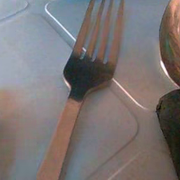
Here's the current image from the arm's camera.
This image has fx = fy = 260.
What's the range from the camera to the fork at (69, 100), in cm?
The fork at (69, 100) sits about 10.8 cm away.
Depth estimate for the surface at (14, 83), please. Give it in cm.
Roughly 11.4 cm.
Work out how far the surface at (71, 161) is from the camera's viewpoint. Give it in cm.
That's 9.4 cm.
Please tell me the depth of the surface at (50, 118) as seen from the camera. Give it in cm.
Close to 10.2 cm.
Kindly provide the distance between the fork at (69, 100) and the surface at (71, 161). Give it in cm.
2.6 cm or so.
